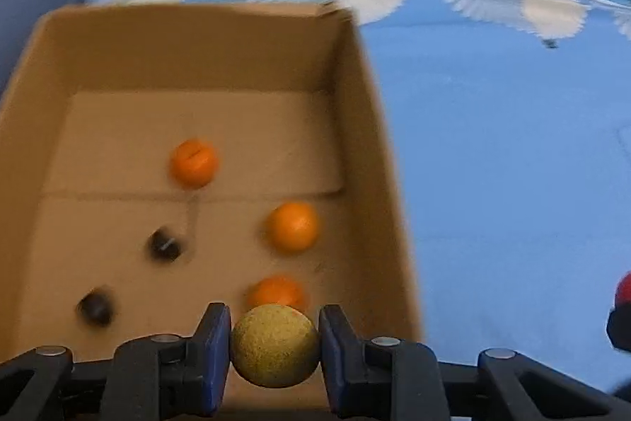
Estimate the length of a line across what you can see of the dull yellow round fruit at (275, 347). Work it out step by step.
Actual span ~ 2.2 cm
Edge pixels: (275, 304), (275, 388)
Apparent span = 388 - 304 = 84 px
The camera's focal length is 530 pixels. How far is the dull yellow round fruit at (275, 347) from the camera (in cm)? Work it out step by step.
Depth = focal length * actual span / apparent span = 530 * 2.2 / 84 = 13.9 cm
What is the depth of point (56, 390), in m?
0.081
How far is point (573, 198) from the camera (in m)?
0.488
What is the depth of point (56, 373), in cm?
8.6
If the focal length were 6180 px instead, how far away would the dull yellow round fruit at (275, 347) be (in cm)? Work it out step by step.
Depth = focal length * actual span / apparent span = 6180 * 2.2 / 84 = 161.9 cm
